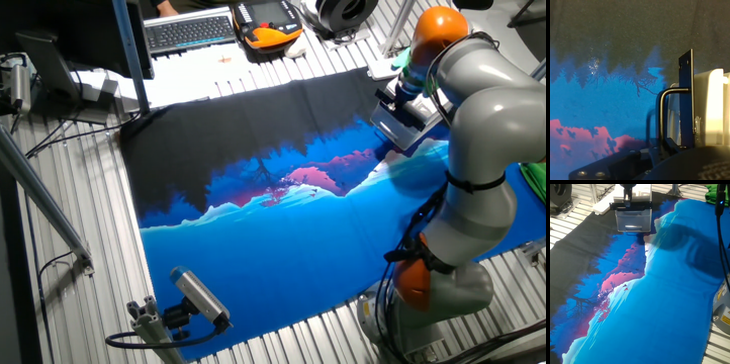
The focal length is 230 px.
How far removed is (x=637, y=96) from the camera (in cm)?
37.5

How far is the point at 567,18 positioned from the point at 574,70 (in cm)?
8.5

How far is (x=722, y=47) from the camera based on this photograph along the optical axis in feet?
1.294

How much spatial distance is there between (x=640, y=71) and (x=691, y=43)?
0.098 metres

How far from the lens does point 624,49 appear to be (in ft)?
1.226

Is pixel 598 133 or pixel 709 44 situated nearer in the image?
pixel 598 133

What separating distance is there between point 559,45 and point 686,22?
214 mm

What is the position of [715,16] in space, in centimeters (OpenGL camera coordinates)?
(12.7, 12.4, -39.4)

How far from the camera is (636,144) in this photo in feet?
1.222

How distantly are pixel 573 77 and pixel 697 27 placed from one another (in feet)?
0.735

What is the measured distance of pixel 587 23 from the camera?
36.6 centimetres

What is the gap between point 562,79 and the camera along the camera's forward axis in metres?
0.360

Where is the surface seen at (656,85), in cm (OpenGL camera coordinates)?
(2.7, 0.8, -37.9)

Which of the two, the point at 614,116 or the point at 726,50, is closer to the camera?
the point at 614,116

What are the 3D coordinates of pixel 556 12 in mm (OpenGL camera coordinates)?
(-135, 125, -360)

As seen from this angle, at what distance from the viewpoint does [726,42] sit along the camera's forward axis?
0.395 meters

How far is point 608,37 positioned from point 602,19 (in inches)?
1.22

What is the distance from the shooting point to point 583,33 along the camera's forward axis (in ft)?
1.199

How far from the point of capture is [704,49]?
39.1cm

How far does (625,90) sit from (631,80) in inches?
0.72

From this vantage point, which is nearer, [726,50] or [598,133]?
[598,133]
